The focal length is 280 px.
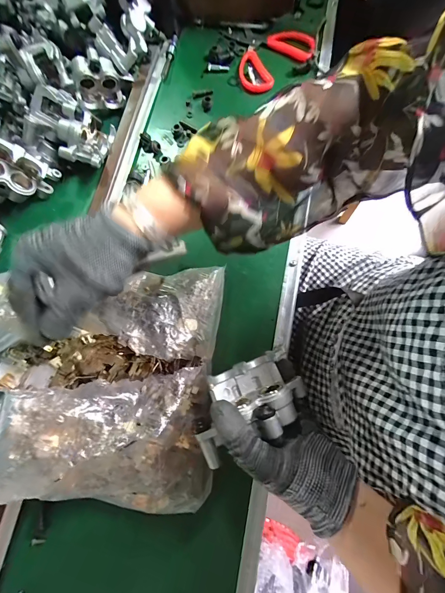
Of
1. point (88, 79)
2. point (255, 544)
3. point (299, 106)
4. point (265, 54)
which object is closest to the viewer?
point (299, 106)

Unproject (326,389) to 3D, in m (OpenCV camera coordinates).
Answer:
(0.139, 0.124, 0.368)

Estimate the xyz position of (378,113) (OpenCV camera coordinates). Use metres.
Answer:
(0.112, -0.132, 0.199)

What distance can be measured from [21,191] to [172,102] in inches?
10.80

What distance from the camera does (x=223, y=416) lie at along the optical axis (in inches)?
8.62

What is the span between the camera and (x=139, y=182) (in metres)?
0.410

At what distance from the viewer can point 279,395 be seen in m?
0.245

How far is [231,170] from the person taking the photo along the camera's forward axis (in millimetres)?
209

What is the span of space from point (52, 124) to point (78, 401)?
0.389 m

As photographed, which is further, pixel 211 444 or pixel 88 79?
pixel 88 79

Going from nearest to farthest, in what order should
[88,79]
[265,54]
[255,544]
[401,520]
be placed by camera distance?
1. [401,520]
2. [255,544]
3. [88,79]
4. [265,54]

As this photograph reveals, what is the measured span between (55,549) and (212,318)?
0.312 metres

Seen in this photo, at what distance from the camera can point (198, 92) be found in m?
0.456

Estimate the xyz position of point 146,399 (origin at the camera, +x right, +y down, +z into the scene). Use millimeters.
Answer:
(-75, 103, 275)

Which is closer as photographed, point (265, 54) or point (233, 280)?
point (233, 280)

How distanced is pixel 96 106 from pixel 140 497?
0.544 m

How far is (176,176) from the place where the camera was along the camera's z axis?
20.3 centimetres

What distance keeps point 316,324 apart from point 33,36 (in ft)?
2.058

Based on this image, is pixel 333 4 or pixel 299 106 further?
pixel 333 4

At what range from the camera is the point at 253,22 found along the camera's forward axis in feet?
1.595

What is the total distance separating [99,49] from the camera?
43.5 centimetres

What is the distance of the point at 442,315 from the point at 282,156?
6.15 inches

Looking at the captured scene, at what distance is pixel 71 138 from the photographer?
39.0cm
